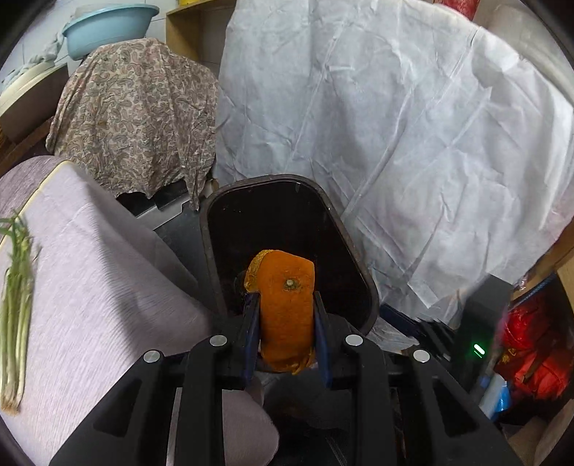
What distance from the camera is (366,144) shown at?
0.287 metres

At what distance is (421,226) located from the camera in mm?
261

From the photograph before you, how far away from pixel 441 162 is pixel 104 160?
0.804 m

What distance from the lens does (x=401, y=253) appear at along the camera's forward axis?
0.986ft

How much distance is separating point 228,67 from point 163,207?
65.9 cm

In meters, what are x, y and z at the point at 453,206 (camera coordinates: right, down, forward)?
(0.208, -0.035, 0.222)

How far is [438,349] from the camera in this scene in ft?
0.477

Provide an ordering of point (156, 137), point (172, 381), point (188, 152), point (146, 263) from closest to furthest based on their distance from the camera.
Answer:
point (172, 381), point (146, 263), point (156, 137), point (188, 152)

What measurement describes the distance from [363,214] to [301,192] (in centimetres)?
12.0

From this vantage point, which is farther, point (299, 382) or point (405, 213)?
point (299, 382)

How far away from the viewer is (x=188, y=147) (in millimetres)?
698

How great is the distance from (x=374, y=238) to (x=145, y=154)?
0.674 meters

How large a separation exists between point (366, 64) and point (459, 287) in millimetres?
338

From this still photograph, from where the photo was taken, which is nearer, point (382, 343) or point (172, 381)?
point (172, 381)

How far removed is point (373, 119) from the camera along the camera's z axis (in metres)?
0.262

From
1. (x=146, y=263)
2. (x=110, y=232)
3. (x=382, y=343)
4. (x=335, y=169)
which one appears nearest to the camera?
(x=110, y=232)

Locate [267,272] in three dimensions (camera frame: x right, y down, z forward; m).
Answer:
(-0.010, 0.020, 0.113)

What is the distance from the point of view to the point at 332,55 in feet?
0.841

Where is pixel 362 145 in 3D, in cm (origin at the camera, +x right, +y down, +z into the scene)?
(10.8, -12.8, 29.3)

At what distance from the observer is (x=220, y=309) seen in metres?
0.252

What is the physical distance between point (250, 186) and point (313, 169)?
0.406 ft

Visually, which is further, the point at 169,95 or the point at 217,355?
the point at 169,95

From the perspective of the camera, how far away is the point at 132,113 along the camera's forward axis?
0.456 m
